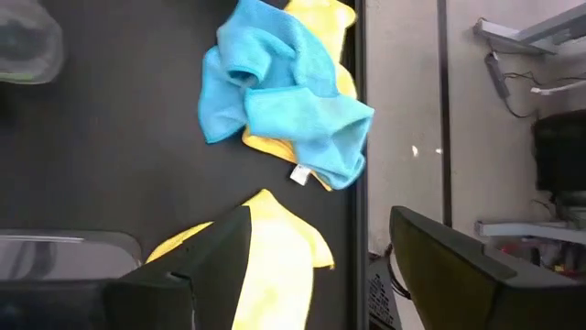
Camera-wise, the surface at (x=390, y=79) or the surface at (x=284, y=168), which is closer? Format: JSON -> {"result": "surface at (x=284, y=168)"}
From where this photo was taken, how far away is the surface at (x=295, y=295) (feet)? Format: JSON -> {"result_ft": 1.2}
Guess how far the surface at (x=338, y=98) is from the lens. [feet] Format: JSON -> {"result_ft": 1.3}
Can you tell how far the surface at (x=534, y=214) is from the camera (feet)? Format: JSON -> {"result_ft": 6.2}
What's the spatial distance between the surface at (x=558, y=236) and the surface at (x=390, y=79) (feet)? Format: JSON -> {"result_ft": 4.1}
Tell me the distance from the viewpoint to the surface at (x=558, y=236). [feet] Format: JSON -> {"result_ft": 5.3}
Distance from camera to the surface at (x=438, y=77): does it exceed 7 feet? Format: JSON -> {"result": false}
